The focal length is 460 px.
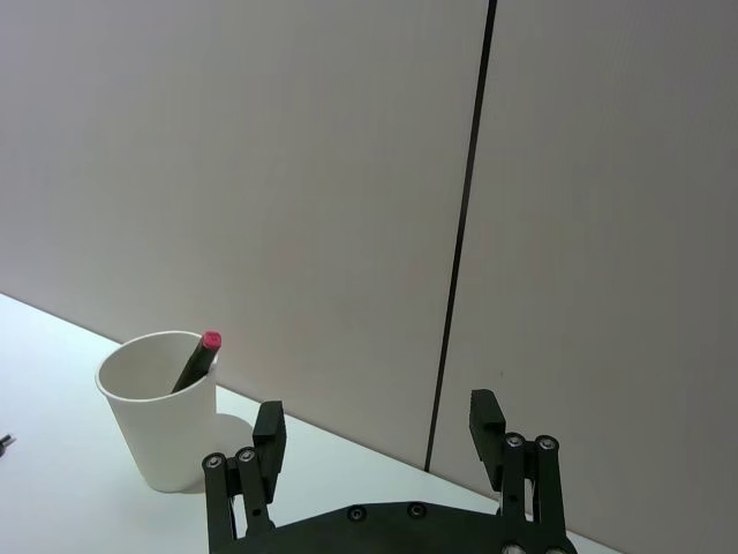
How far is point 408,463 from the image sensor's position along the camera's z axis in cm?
41.4

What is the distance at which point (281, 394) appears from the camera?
0.46 meters

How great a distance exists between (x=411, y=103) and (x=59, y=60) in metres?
0.35

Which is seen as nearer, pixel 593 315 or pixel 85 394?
pixel 593 315

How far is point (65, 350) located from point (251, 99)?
409 mm

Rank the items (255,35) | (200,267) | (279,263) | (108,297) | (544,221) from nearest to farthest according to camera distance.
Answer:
(544,221) → (255,35) → (279,263) → (200,267) → (108,297)

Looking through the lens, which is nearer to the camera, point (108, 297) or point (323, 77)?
point (323, 77)

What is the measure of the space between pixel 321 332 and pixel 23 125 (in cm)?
39.5

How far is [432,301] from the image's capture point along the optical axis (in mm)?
334

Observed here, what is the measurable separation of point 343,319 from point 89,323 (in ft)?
1.27

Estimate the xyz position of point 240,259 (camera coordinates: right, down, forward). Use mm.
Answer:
(-113, -16, 409)

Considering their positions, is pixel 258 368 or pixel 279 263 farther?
pixel 258 368

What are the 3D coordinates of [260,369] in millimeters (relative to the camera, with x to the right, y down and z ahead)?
(-107, 94, 459)

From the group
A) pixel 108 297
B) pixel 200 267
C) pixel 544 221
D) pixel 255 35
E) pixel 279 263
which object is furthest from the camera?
pixel 108 297

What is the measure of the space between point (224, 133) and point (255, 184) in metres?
0.05

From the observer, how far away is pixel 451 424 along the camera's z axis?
37.2 cm

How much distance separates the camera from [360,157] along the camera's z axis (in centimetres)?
31.6

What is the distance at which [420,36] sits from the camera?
0.27m

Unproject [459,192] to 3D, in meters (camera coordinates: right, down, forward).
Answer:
(0.060, -0.055, 0.293)

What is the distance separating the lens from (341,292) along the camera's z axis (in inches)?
14.59

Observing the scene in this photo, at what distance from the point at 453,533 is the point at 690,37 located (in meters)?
0.24

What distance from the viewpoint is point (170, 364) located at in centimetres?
39.7

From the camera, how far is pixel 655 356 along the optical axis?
27.6cm
